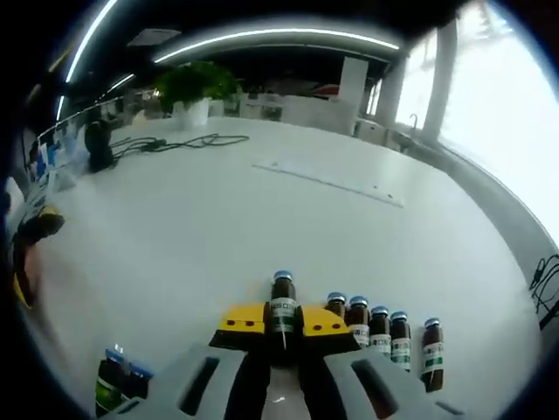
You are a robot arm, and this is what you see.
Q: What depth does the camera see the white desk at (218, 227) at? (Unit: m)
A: 0.194
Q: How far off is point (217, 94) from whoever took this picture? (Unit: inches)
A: 21.9
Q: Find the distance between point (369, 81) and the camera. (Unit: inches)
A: 144.0
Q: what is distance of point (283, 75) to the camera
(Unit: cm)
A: 392.8
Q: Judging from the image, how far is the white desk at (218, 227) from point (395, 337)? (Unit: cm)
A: 19.8
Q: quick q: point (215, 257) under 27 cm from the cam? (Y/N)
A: Y.
